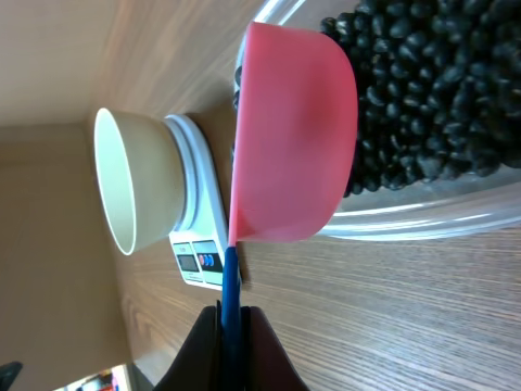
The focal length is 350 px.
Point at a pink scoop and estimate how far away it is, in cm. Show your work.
Pixel: (299, 97)
Endpoints: (237, 133), (354, 143)
Apparent size = √((354 - 237)² + (143 - 133)²) = 117 px
Actual size ≈ 3.5 cm
Distance from the camera = focal length · actual size / apparent size = 350 · 3.5 / 117 = 10.5 cm
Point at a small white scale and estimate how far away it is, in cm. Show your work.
Pixel: (198, 235)
Endpoints: (194, 123), (200, 286)
Apparent size = √((200 - 194)² + (286 - 123)²) = 163 px
Actual size ≈ 20.6 cm
Distance from the camera = focal length · actual size / apparent size = 350 · 20.6 / 163 = 44.2 cm
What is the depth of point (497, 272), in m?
0.171
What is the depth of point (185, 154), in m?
0.381
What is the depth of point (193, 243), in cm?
43.6
